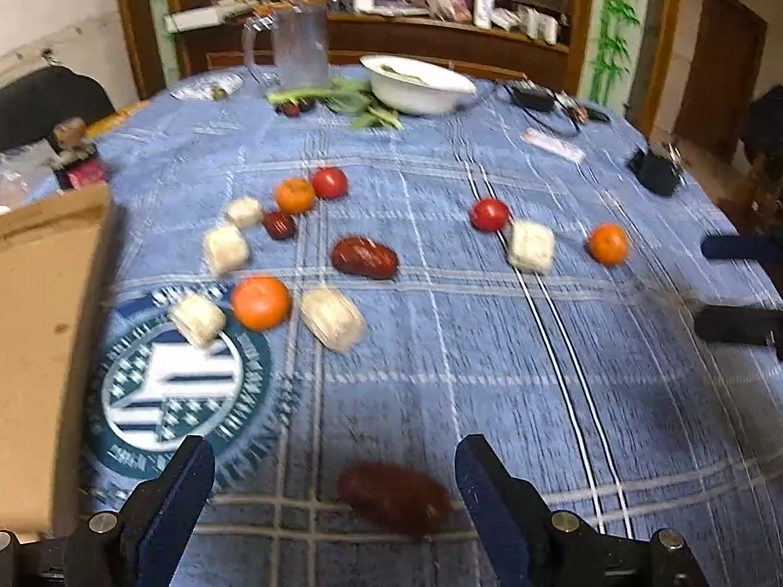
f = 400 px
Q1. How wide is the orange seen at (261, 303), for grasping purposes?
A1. Approx. 1.3 in.

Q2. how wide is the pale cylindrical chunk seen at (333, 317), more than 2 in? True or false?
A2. False.

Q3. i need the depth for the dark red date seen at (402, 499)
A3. Approx. 5.8 in.

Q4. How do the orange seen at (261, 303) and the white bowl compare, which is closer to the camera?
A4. The orange.

